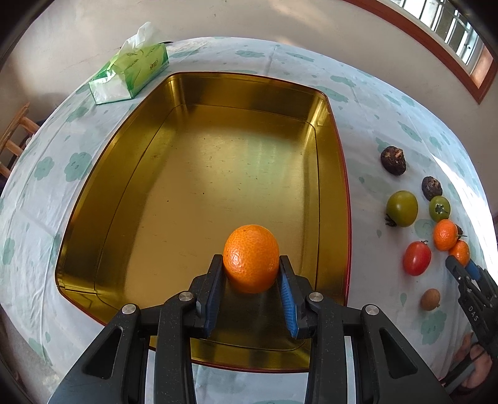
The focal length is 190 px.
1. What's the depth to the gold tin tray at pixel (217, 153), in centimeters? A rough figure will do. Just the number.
18
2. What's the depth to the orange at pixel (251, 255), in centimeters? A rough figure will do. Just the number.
10
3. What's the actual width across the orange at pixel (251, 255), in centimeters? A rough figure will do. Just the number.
3
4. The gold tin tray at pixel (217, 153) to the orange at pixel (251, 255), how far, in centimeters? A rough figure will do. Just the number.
11
